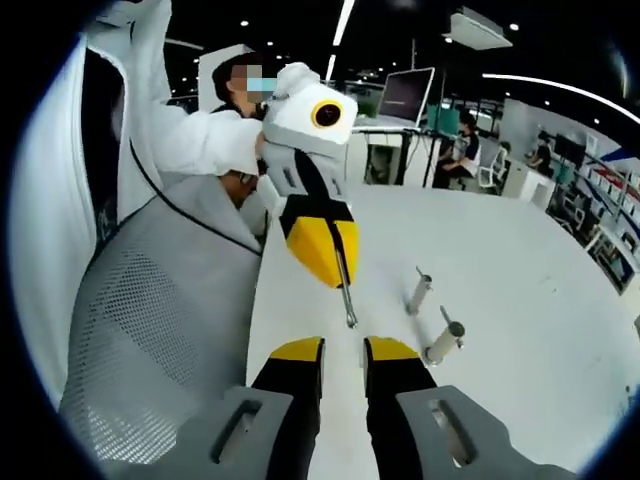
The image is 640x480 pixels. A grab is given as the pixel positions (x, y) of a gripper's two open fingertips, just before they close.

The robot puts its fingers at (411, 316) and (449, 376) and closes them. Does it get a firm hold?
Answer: No

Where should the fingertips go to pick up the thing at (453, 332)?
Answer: [[420, 312], [461, 367]]

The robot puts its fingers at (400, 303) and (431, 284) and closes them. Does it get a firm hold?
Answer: Yes

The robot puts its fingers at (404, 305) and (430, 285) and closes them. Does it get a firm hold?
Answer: Yes

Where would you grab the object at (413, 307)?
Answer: [[402, 304], [432, 285]]

